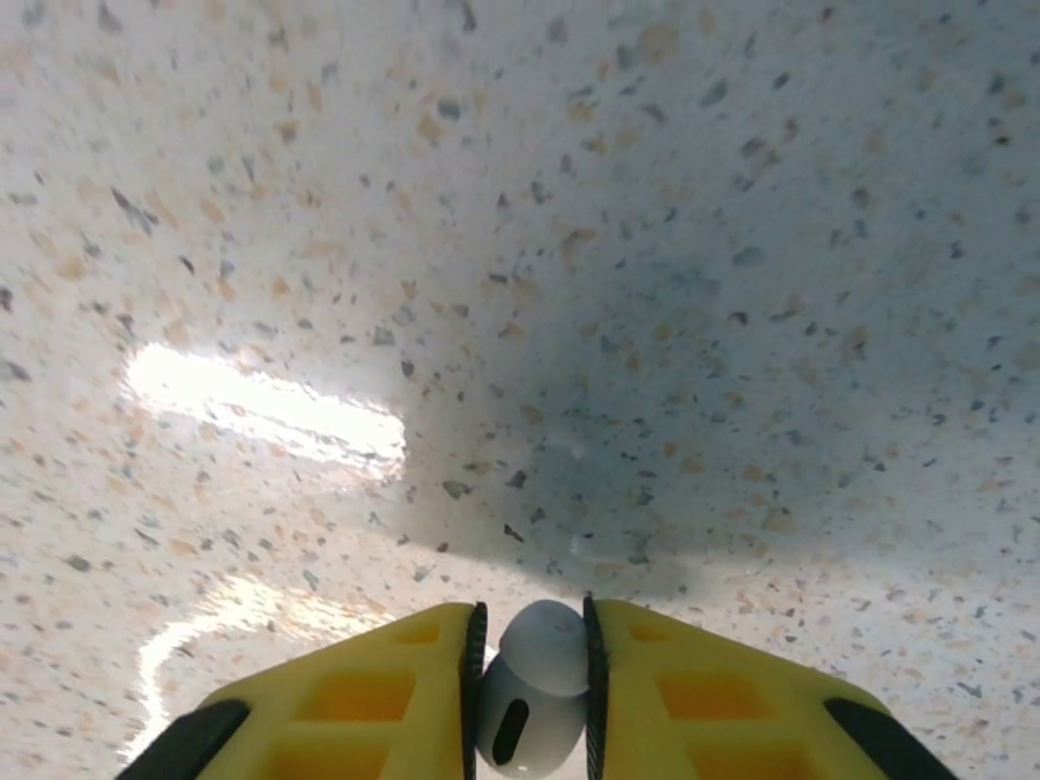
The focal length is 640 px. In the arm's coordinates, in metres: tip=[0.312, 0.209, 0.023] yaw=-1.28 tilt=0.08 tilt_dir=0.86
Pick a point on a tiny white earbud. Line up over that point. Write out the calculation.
Tiny white earbud: pixel (543, 650)
Where the gripper would land: (531, 632)
Offset right in the picture ~ 0.001 m
Offset up in the picture ~ 0.005 m (measured parallel to the ground, though from here the point appears below the landing spot)
Picture right, in the arm's axes = (cos(yaw), sin(yaw)) = (cos(-1.28), sin(-1.28)) = (0.287, -0.958)
Picture up, in the arm's axes = (-sin(yaw), cos(yaw)) = (0.958, 0.287)
Move = offset right * picture right + offset up * picture up = 0.001 * (0.287, -0.958) + 0.005 * (0.958, 0.287) = (0.005, 0.000) m
New position = tip + move = (0.312, 0.209) + (0.005, 0.000) = (0.317, 0.209) m
Distance to move = sqrt(0.005**2 + 0.000**2) = 0.005 m
Lined up before moving (within 0.02 m)? 0.005 < 0.02, so yes
